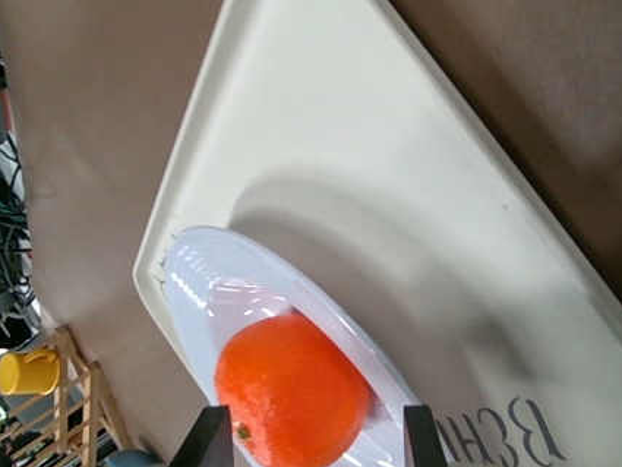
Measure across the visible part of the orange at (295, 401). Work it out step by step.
Actual size ≈ 7.3 cm
Edges: (235, 333), (342, 454)
Apparent size = sqrt((342 - 235)^2 + (454 - 333)^2) = 162 px
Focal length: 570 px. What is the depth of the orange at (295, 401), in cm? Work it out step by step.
Depth = focal length * actual size / apparent size = 570 * 7.3 / 162 = 25.7 cm
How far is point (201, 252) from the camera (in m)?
0.269
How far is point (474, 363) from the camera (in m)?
0.218
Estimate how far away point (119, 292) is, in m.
0.573
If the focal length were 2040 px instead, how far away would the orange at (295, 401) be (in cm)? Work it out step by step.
Depth = focal length * actual size / apparent size = 2040 * 7.3 / 162 = 91.9 cm
